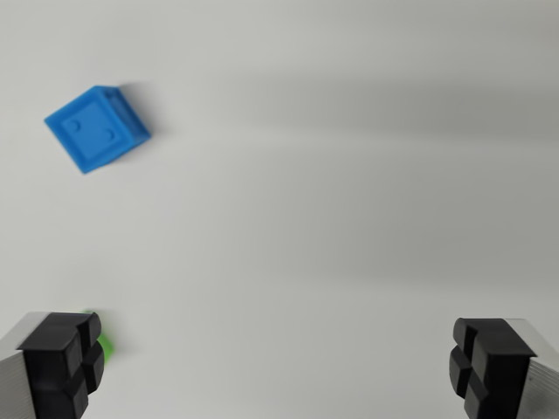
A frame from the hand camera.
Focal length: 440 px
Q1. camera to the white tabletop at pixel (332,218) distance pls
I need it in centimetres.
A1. 43.7 cm

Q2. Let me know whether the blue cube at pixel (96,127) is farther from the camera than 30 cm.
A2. yes

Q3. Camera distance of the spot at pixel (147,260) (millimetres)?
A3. 443 mm

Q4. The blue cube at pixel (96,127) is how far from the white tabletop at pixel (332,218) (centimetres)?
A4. 22.7 cm

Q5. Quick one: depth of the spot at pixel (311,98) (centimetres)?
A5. 41.2 cm

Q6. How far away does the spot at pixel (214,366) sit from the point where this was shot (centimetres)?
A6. 47.1 cm

